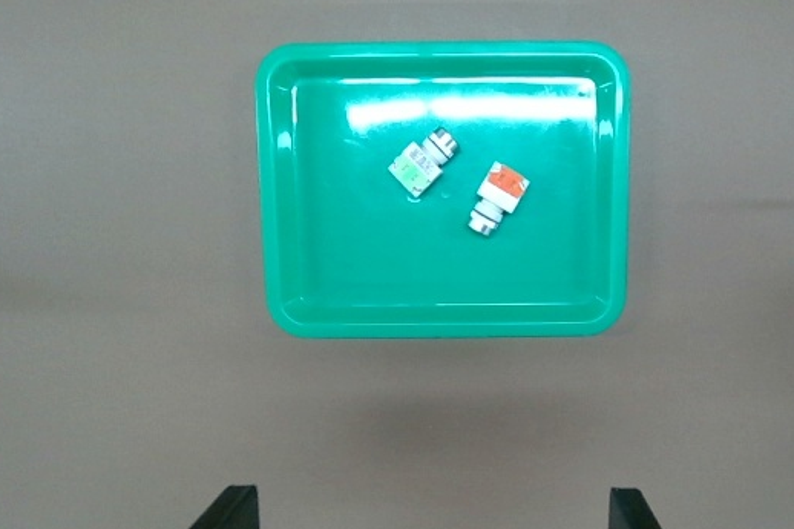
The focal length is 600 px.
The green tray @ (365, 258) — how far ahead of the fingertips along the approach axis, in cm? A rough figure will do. 41
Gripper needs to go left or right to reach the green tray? left
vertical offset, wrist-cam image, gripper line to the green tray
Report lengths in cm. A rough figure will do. up: 4
